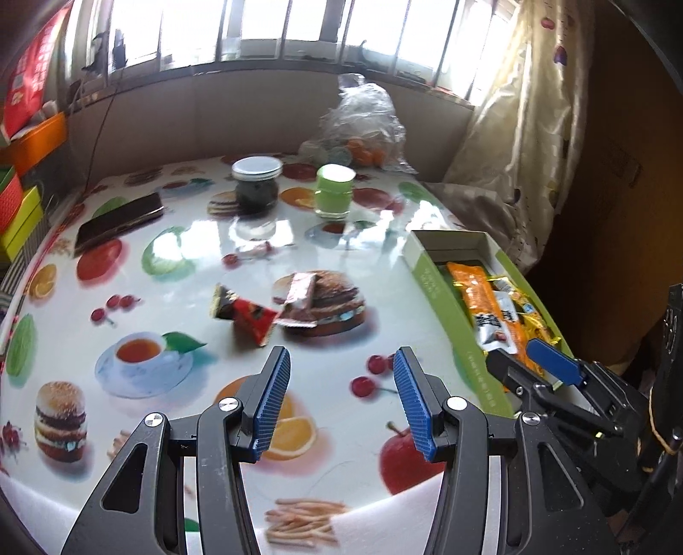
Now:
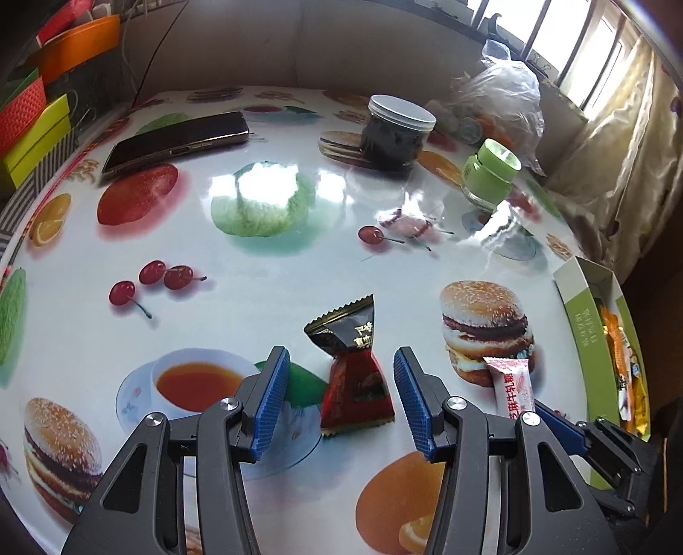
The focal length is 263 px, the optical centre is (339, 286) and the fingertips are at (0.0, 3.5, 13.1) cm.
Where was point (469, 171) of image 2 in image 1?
[316, 195]
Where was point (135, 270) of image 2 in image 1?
[104, 301]
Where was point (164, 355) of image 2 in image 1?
[120, 339]
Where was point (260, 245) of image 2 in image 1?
[167, 277]
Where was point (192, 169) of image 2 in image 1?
[130, 240]
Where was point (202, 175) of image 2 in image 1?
[136, 242]
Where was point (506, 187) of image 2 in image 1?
[345, 197]
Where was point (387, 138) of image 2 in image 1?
[248, 191]
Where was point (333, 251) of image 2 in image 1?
[205, 273]
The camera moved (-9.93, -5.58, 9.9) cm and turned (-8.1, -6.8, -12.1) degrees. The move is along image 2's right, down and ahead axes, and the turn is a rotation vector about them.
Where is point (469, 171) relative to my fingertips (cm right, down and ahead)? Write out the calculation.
Same point in image 1: (316, 195)
Lens distortion: too large to triangulate
Depth ≈ 23.7 cm
Right of the camera ≈ 13.8 cm
Down from the camera ≈ -12.3 cm
Offset = (right, down, depth) - fingertips = (13.8, -12.3, 23.7) - (0.0, 3.5, 13.1) = (13.8, -15.8, 10.6) cm
Between the fingers? no
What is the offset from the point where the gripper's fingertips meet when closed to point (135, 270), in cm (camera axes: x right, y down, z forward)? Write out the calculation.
Same point in image 1: (104, 301)
Lens distortion: too large to triangulate
Depth ≈ 13.2 cm
Right of the camera ≈ -13.1 cm
Down from the camera ≈ -1.1 cm
Offset = (right, down, depth) - fingertips = (-13.1, -1.1, 13.2) - (0.0, 3.5, 13.1) = (-13.1, -4.6, 0.1) cm
Between the fingers? no
